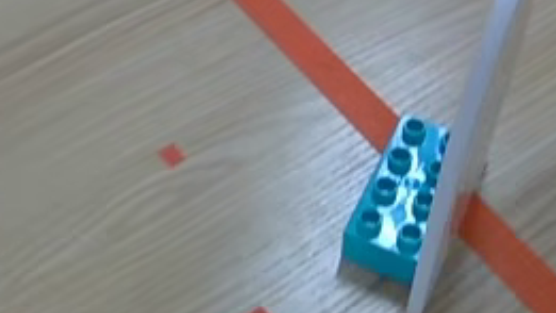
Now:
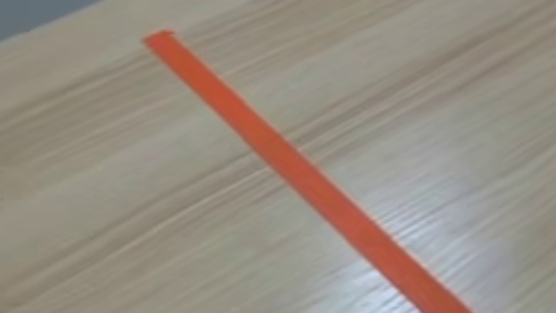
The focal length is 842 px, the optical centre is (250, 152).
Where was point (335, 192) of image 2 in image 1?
[283, 10]
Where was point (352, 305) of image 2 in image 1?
[293, 135]
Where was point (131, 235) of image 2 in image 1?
[45, 50]
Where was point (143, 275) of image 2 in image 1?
[56, 95]
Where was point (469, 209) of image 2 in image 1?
[435, 34]
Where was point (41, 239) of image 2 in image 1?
out of view
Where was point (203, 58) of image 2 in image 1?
out of view
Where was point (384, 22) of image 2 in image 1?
out of view
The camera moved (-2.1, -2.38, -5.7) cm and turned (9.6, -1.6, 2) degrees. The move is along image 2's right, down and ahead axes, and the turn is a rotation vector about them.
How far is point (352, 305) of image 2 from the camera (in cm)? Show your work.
Match in image 1: (293, 135)
Lens distortion: small
Corrected for the turn = (293, 135) rotated by (-9.6, 1.6, -2) degrees = (319, 275)
Disparity in x = 319 - 352 = -33 px
Pixels from centre = 319 - 250 = 69 px
Depth = (focal length * move right - pixels from centre * move ahead) / disparity = (842 * (-2.1) - 69 * (-5.7)) / (-33) = (-1768.2 - (-393.3)) / (-33) = -1374.9 / (-33) = 41.7 cm
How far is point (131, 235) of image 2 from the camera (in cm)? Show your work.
Match in image 1: (45, 50)
Lens distortion: small
Corrected for the turn = (45, 50) rotated by (-9.6, 1.6, -2) degrees = (70, 198)
Disparity in x = 70 - 131 = -61 px
Pixels from centre = 70 - 250 = -180 px
Depth = (focal length * move right - pixels from centre * move ahead) / disparity = (842 * (-2.1) - (-180) * (-5.7)) / (-61) = (-1768.2 - 1026) / (-61) = -2794.2 / (-61) = 45.8 cm
